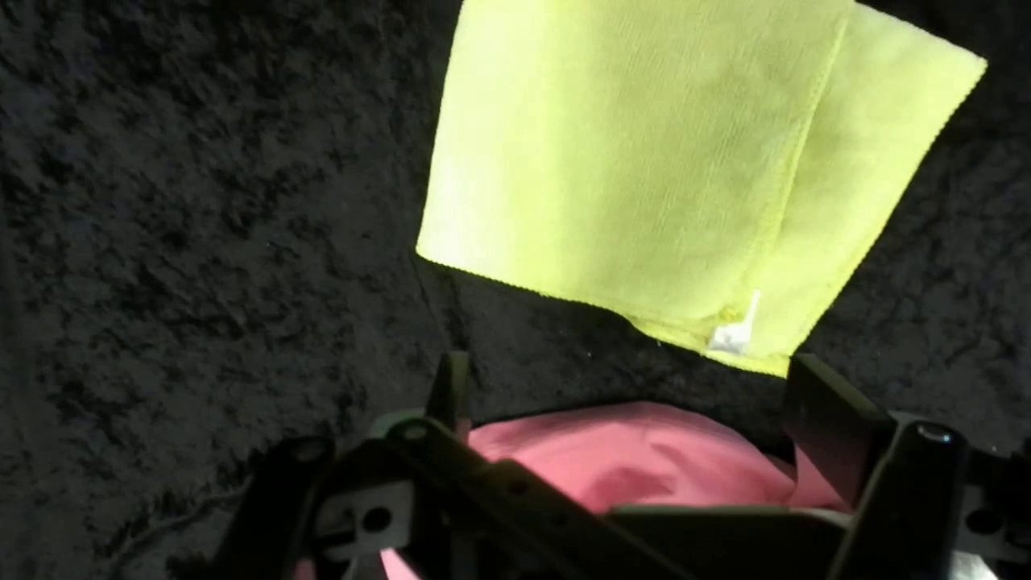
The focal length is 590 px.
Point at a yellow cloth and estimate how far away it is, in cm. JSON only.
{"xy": [643, 161], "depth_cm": 25.6}
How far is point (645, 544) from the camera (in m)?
0.079
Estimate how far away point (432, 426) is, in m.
0.116
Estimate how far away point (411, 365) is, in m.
0.318
